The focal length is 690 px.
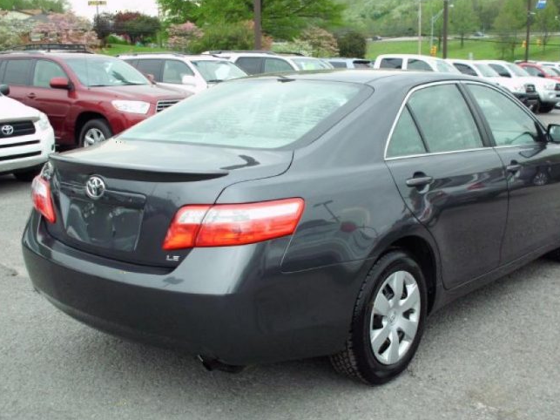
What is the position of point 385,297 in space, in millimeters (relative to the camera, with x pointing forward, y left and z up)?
(3432, -524, -435)

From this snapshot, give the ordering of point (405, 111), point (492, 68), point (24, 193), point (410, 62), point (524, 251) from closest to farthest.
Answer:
point (405, 111) < point (524, 251) < point (24, 193) < point (410, 62) < point (492, 68)

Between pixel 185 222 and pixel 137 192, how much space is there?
11.7 inches

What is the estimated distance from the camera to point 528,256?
478cm

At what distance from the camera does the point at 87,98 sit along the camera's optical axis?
33.7 ft

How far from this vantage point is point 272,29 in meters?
46.4

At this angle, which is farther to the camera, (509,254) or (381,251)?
(509,254)

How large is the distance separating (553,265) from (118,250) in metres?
3.88

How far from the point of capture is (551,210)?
4966 millimetres

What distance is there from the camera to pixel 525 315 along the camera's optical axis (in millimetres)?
4496

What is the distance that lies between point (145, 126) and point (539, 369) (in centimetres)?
261

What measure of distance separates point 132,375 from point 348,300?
1236mm

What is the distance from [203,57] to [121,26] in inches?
2151

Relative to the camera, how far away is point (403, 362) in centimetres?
358

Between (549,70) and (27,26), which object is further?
(27,26)

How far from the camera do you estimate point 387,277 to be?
11.1 ft

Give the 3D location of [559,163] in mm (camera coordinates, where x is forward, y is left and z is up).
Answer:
(5064, -2046, 341)

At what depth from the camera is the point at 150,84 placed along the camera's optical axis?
37.8ft

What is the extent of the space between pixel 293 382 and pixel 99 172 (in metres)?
1.42

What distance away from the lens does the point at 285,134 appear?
3499 mm

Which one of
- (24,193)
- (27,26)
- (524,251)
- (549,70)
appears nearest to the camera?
(524,251)

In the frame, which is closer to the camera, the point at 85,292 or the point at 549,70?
the point at 85,292

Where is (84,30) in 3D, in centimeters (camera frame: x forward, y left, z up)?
(5076, 1410, 1293)
